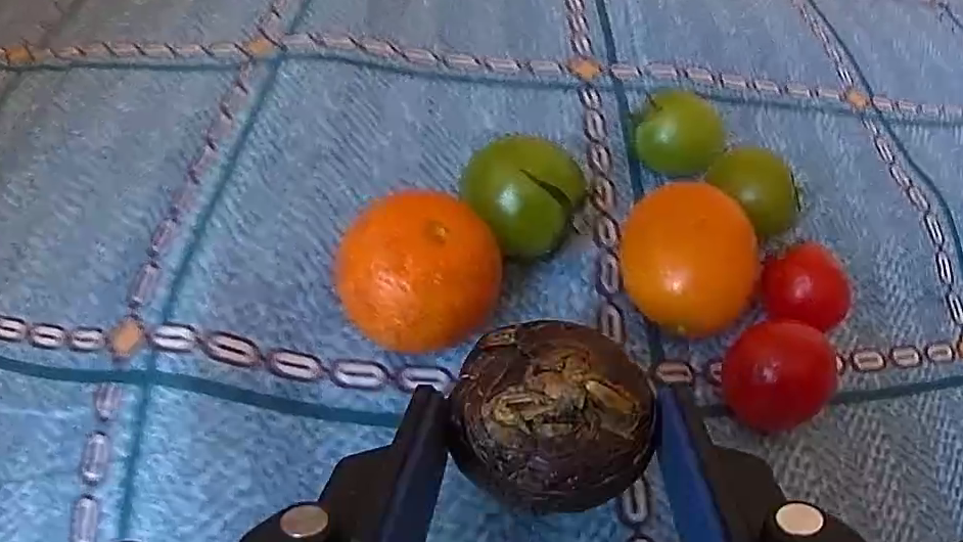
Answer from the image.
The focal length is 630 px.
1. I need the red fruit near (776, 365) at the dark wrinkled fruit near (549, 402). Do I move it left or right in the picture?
left
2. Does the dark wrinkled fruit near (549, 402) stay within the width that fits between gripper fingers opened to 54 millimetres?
yes
